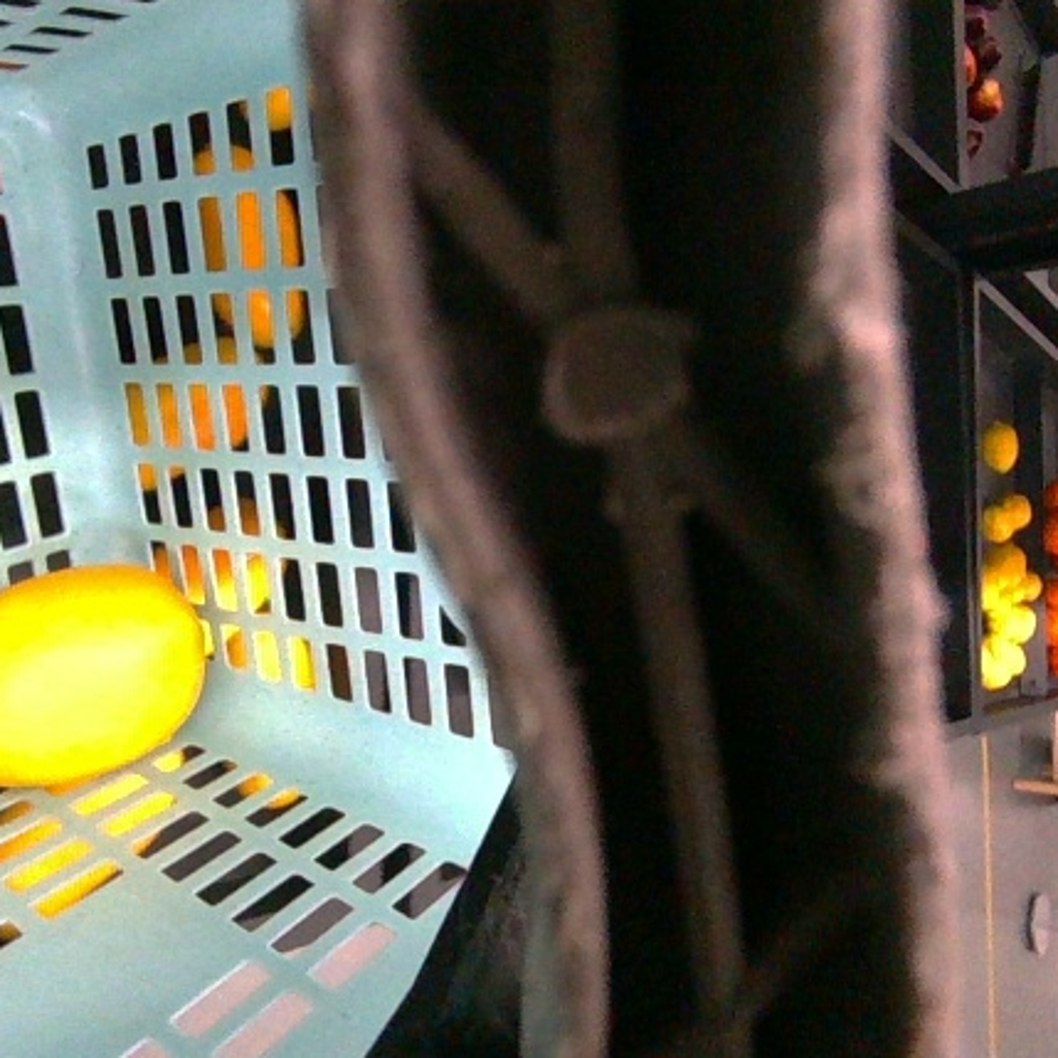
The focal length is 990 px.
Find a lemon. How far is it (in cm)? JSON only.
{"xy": [67, 676], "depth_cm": 29.2}
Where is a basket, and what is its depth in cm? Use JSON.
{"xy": [18, 336], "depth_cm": 31.1}
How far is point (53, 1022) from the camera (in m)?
0.232
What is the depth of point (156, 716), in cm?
31.4
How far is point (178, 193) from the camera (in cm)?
28.5
